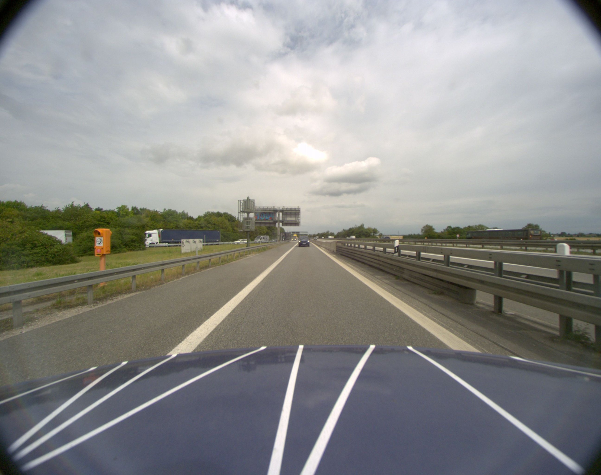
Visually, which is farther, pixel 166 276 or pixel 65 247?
pixel 65 247

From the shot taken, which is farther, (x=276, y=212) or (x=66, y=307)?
(x=276, y=212)

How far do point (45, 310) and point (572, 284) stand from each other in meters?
10.4

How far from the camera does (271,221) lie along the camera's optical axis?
2539 inches

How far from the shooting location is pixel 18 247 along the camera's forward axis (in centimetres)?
1413

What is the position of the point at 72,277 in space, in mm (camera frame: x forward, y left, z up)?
(9736, 10582, -1760)

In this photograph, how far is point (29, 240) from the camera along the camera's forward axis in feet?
49.9

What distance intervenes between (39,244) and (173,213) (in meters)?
61.9

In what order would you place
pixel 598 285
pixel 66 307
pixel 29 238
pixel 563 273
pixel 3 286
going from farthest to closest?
1. pixel 29 238
2. pixel 3 286
3. pixel 66 307
4. pixel 563 273
5. pixel 598 285

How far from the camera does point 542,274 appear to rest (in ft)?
9.84

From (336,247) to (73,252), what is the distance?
71.7 feet

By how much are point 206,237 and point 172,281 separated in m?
41.6

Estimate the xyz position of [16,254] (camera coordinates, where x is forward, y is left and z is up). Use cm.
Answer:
(1453, 1966, -100)

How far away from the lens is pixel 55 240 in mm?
16433

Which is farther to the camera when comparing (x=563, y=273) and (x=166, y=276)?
(x=166, y=276)

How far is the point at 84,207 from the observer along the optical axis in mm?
47824

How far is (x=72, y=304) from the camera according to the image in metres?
5.83

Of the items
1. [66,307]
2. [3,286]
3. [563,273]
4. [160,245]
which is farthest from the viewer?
[160,245]

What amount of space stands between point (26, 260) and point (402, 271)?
77.2 ft

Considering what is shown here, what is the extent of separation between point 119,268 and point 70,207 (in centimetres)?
5259

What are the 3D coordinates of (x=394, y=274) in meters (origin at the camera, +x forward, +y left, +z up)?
(7.79, -3.41, -1.29)

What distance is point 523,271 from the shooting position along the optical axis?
325 cm

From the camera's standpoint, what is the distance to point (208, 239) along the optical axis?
5342cm
